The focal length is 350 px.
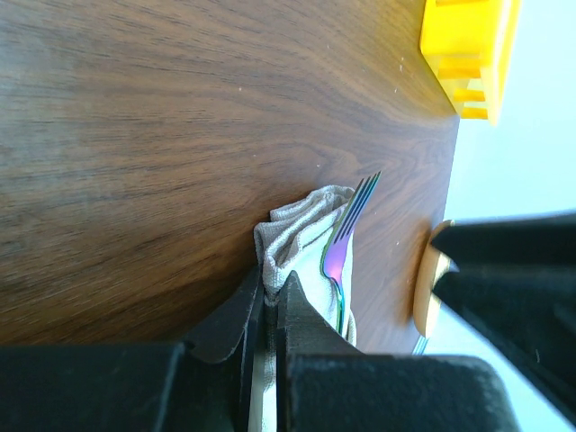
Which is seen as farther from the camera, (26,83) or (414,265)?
(414,265)

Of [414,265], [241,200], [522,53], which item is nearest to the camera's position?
[241,200]

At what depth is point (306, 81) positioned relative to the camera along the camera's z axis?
0.522ft

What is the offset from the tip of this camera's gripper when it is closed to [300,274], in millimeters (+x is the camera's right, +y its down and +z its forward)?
(11, 0, 2)

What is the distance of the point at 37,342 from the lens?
80mm

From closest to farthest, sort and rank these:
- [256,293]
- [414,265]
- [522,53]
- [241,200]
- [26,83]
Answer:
[26,83]
[256,293]
[241,200]
[414,265]
[522,53]

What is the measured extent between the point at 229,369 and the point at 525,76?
76.9cm

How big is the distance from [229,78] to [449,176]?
0.623 meters

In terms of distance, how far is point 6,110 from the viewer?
6.7 centimetres

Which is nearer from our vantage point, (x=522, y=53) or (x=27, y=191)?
(x=27, y=191)

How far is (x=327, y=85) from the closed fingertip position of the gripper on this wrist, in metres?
0.099

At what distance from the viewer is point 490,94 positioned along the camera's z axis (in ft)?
1.244

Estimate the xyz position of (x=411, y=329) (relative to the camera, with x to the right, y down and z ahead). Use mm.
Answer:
(196, 184, 579)

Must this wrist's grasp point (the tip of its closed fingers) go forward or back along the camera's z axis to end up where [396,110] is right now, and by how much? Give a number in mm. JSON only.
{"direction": "forward", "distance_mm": 139}

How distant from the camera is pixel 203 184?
0.382 ft

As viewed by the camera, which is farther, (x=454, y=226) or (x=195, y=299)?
(x=454, y=226)

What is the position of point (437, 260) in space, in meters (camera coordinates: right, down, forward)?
(0.207, 0.060, 0.503)

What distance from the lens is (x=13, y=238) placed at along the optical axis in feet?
0.237

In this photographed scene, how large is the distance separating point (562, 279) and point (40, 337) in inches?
5.68

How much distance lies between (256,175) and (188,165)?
0.119ft

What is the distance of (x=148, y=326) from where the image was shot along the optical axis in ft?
0.350

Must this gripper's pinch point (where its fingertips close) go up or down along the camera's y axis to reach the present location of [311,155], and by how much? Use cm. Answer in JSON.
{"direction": "up", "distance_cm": 5.6}

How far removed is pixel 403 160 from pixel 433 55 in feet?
0.311

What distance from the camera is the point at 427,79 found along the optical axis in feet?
1.174

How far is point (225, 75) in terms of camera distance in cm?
11.6

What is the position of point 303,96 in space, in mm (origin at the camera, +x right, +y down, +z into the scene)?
(5, -56, 160)

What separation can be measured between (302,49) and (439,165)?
439mm
